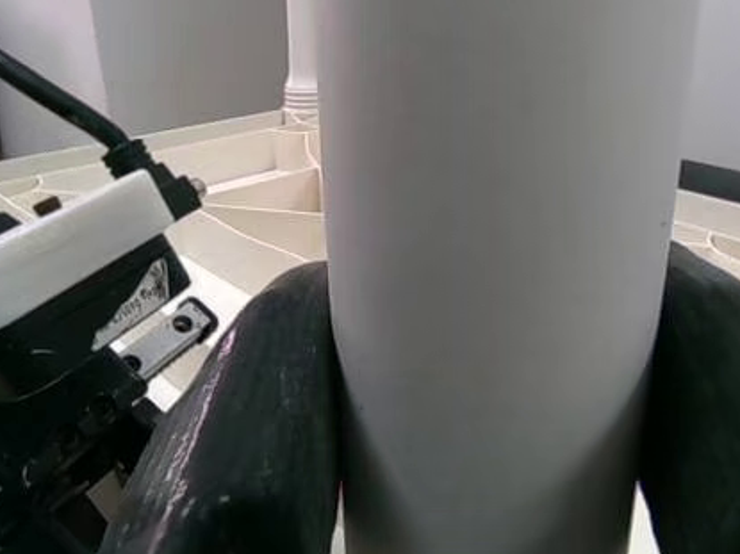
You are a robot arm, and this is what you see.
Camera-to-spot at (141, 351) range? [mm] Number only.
196
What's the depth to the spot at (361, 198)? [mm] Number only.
65
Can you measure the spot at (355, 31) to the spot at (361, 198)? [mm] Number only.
15
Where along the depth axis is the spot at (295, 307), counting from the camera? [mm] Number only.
73
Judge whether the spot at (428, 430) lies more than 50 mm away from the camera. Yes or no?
Yes.
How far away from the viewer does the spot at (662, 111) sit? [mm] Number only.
60
